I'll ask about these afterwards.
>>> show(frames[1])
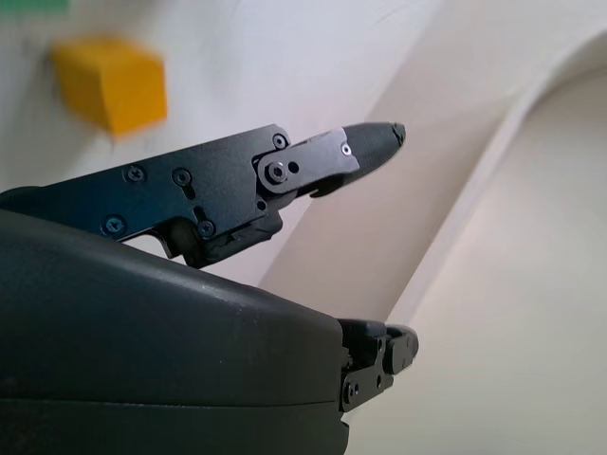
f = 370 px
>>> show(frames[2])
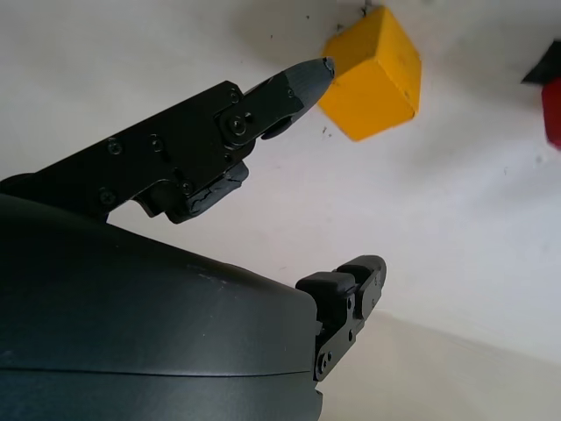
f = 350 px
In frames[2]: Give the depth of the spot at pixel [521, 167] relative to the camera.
Relative to the camera, the spot at pixel [521, 167] sits at a depth of 27.0 centimetres.
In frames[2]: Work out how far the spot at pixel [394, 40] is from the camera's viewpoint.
Along the camera's viewing axis, the spot at pixel [394, 40] is 19.3 centimetres out.
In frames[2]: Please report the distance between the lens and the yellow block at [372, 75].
The yellow block at [372, 75] sits 18.1 centimetres from the camera.
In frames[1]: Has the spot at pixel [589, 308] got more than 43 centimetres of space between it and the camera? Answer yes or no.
Yes.
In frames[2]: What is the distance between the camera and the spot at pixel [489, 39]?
The distance between the lens and the spot at pixel [489, 39] is 19.7 centimetres.
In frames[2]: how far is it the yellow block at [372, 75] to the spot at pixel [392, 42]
The 3D distance between the yellow block at [372, 75] and the spot at pixel [392, 42] comes to 2.7 centimetres.
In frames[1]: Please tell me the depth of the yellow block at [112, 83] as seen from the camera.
The depth of the yellow block at [112, 83] is 22.4 centimetres.
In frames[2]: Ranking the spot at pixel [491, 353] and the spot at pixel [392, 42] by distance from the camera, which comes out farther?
Comparing how far the spot at pixel [491, 353] and the spot at pixel [392, 42] are from the camera, the farther is the spot at pixel [491, 353].
